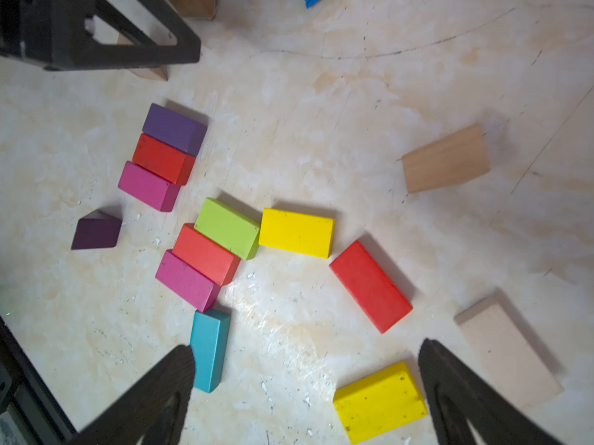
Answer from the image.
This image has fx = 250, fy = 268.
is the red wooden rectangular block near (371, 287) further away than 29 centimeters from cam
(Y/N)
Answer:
N.
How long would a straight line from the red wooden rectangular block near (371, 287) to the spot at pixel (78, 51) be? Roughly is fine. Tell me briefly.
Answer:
About 21 centimeters.
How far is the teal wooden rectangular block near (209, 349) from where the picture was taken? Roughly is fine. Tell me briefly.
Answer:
It's 23 centimeters away.
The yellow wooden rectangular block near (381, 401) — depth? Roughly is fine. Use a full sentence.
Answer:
The camera is 18 centimeters from the yellow wooden rectangular block near (381, 401).
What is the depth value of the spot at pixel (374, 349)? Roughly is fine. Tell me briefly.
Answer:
20 centimeters from the camera.
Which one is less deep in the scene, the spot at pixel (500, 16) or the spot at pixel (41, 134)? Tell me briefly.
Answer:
The spot at pixel (500, 16), it seems.
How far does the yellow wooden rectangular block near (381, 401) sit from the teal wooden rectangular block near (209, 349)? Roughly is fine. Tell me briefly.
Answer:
The distance is about 15 centimeters.
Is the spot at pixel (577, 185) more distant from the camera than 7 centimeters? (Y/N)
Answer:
Y.
